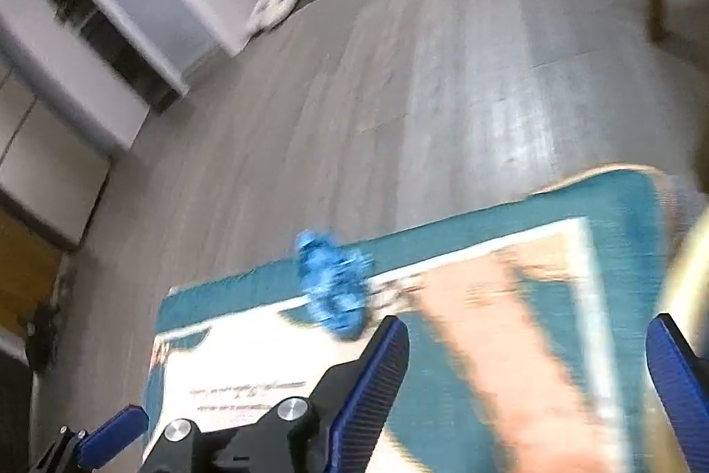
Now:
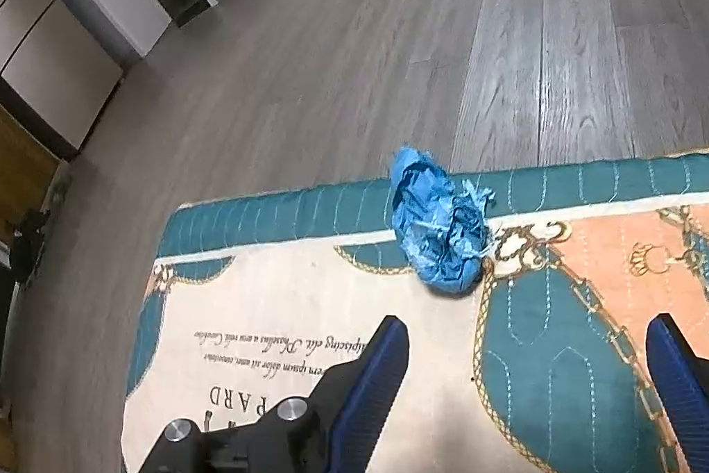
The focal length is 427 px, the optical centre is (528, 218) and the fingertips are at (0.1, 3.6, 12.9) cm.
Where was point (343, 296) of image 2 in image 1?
[285, 348]
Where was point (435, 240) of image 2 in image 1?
[324, 300]
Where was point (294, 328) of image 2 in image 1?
[255, 377]
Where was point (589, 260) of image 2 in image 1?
[440, 300]
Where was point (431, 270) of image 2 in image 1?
[326, 322]
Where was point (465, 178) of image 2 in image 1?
[354, 247]
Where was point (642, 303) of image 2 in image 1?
[479, 331]
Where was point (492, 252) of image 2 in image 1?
[369, 303]
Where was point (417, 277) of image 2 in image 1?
[323, 328]
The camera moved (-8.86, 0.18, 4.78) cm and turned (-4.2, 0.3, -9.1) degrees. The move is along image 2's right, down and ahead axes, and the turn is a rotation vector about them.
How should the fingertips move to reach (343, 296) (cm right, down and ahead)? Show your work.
Match in image 1: (285, 348)
Lens distortion: too large to triangulate
Estimated depth: about 22.6 cm
Right of the camera: about -10.6 cm
Down from the camera: about 4.5 cm
From the fingertips = (right, down, depth) - fingertips = (-10.6, 4.5, 22.6) - (0.1, 3.6, 12.9) = (-10.7, 0.9, 9.7) cm
Between the fingers? no
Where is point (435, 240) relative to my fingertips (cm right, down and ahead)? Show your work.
Match in image 1: (324, 300)
Lens distortion: too large to triangulate
Estimated depth: about 19.3 cm
Right of the camera = (x - centre x) * depth / focal length = (435 - 528) * 19.3 / 427 = -4.2 cm
Down from the camera = (y - centre y) * depth / focal length = (240 - 218) * 19.3 / 427 = 1.0 cm
From the fingertips = (right, down, depth) - fingertips = (-4.2, 1.0, 19.3) - (0.1, 3.6, 12.9) = (-4.3, -2.6, 6.4) cm
Between the fingers? no
